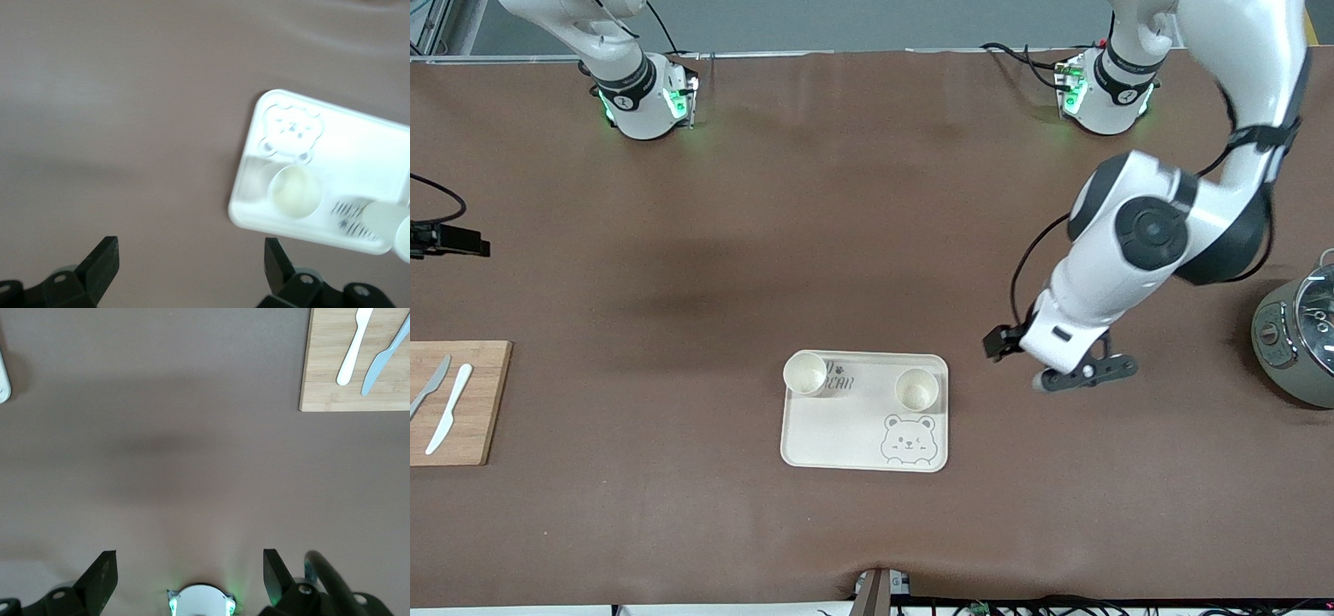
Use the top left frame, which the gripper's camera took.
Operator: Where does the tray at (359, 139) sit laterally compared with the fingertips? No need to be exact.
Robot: Right: 10 in
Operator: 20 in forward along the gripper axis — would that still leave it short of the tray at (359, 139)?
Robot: No
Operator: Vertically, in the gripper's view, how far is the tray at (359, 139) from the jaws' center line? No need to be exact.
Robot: Up: 3 in
